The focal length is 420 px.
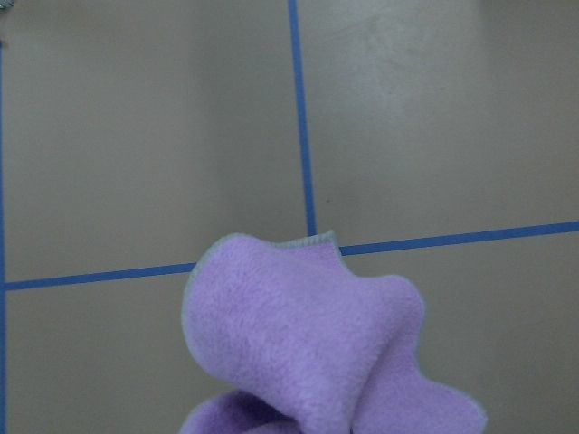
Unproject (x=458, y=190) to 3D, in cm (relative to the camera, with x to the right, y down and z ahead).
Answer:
(17.6, -2.7, 44.0)

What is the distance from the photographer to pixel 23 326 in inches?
19.98

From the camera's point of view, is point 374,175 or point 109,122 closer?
point 374,175

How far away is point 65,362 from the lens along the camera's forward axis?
0.49m

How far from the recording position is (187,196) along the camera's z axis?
48.8 centimetres

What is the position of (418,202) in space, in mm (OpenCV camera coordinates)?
(136, -13, 446)

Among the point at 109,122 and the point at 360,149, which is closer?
the point at 360,149

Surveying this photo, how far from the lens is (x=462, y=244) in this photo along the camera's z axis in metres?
0.43

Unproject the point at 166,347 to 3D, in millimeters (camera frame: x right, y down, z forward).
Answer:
(-140, 150, 475)

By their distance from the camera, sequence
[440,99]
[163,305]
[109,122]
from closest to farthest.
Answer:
1. [440,99]
2. [163,305]
3. [109,122]

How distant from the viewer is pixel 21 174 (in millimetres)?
528

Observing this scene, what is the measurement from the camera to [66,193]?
514 millimetres

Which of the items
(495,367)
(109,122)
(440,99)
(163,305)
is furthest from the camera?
(109,122)

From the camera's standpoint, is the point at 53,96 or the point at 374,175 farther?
the point at 53,96

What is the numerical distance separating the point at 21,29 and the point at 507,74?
60.1 centimetres

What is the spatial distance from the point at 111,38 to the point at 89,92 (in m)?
0.07

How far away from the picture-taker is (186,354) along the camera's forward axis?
1.542ft

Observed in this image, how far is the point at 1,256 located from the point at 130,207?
183mm

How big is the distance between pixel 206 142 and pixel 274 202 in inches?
4.28

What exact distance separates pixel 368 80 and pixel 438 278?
0.23m

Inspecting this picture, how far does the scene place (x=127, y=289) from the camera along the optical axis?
49.0 cm

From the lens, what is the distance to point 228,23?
50.0cm

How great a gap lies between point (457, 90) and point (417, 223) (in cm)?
15.0
